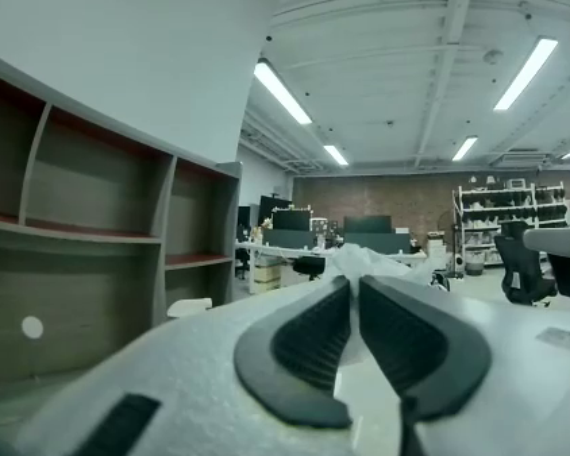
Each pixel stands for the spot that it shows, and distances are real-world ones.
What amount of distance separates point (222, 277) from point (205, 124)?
537 mm

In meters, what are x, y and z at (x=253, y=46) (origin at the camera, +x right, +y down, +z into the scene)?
(-0.221, -0.875, 0.795)

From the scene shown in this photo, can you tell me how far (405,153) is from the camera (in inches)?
154.66

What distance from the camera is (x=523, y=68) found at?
0.637 m

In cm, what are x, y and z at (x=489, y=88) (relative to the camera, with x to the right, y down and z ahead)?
(254.0, -171.5, 132.7)

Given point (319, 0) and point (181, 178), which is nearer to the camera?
point (181, 178)

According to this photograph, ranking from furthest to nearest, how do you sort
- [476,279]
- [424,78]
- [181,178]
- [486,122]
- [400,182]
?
[400,182]
[476,279]
[486,122]
[424,78]
[181,178]

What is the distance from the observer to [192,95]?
0.616 metres

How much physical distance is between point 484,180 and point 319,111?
4398mm

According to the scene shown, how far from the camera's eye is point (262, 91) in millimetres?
2432

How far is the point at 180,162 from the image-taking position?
0.556 meters

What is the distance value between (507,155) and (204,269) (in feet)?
19.069

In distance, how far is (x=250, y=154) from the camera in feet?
14.865

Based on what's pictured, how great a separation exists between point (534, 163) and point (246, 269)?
7402 mm

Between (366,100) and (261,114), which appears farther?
(261,114)

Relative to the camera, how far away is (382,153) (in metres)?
4.156

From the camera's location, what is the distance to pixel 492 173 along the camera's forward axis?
3.195 m

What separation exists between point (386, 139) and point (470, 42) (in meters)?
2.574

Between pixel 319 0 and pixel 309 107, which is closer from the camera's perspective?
pixel 319 0

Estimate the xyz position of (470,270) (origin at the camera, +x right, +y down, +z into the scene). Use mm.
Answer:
(3755, 1139, 3220)

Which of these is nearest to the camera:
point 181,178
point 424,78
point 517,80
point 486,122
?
point 181,178

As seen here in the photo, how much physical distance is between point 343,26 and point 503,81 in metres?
2.186

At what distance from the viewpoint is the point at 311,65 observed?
1.833 m
